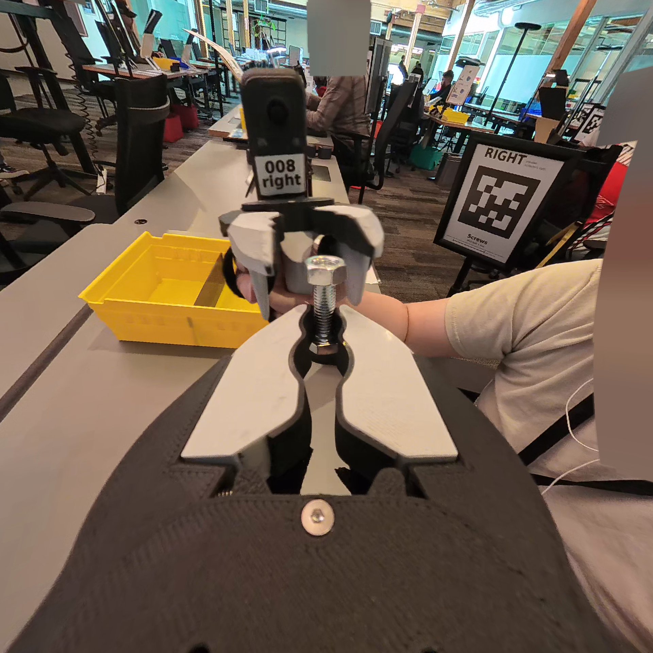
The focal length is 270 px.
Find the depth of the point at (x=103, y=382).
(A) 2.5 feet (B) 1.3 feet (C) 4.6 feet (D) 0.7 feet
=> (B)
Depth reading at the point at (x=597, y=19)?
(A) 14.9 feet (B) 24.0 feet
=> (A)
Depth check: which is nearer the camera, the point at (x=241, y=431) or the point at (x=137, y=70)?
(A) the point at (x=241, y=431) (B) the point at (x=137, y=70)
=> (A)
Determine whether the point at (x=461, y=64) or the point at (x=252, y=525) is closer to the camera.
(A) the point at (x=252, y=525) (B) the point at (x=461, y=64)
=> (A)
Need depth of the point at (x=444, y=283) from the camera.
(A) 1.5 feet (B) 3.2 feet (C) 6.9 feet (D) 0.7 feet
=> (C)
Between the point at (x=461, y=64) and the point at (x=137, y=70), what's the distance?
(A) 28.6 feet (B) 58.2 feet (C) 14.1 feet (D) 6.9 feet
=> (C)
